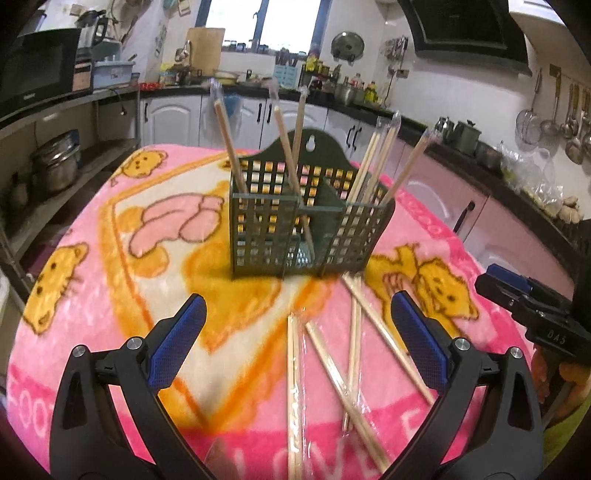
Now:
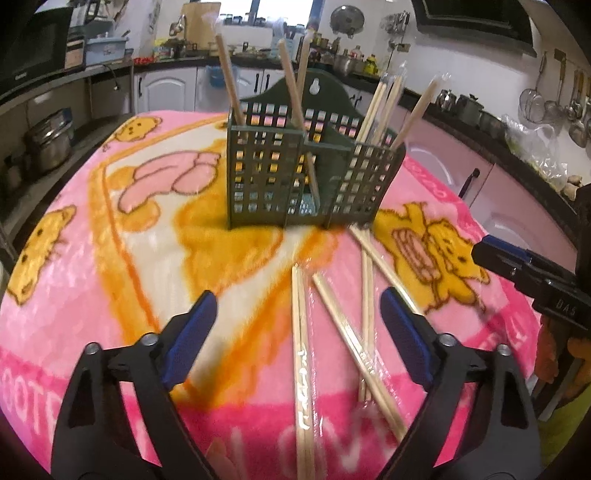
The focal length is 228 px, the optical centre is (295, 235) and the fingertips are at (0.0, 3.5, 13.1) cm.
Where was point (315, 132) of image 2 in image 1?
[311, 187]
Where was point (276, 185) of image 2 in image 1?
[274, 242]
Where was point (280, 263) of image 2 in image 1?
[278, 312]
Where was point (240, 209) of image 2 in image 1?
[242, 263]
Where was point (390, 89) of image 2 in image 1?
[383, 142]
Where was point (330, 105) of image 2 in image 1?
[325, 161]
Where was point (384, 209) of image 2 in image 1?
[376, 255]
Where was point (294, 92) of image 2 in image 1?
[290, 159]
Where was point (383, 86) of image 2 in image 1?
[377, 136]
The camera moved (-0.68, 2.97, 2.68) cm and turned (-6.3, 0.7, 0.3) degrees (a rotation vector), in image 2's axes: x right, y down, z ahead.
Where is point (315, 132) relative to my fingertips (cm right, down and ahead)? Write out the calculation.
In image 1: (311, 187)
Lens distortion: too large to triangulate
Depth ~ 24.9 cm
Right of the camera ~ 2.4 cm
Down from the camera ~ -12.1 cm
Offset = (right, down, depth) - fingertips = (2.4, -12.1, 24.9) - (0.0, 3.5, 13.1) = (2.4, -15.6, 11.8) cm
Between the fingers? no
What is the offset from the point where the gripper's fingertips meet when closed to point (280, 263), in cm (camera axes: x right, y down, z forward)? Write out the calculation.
In image 1: (278, 312)
Lens distortion: too large to triangulate
Depth ~ 21.0 cm
Right of the camera = (x - centre x) * depth / focal length = (280 - 295) * 21.0 / 228 = -1.4 cm
Down from the camera = (y - centre y) * depth / focal length = (263 - 235) * 21.0 / 228 = 2.6 cm
Offset = (right, down, depth) - fingertips = (-1.4, 2.6, 21.0) - (0.0, 3.5, 13.1) = (-1.4, -0.9, 7.9) cm
Between the fingers? no
